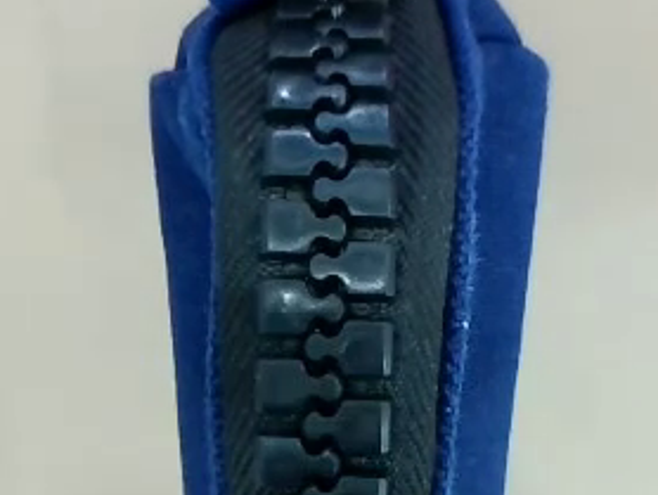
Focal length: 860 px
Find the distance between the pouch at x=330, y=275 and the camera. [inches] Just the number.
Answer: 3.1
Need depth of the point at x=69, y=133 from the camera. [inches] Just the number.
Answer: 14.0
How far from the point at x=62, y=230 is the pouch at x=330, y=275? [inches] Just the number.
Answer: 11.9
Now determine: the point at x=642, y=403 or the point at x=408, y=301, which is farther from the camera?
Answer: point at x=642, y=403
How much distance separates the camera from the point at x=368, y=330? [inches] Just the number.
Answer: 3.1
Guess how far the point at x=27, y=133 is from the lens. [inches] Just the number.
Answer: 13.9
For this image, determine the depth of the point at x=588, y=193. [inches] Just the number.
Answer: 15.1
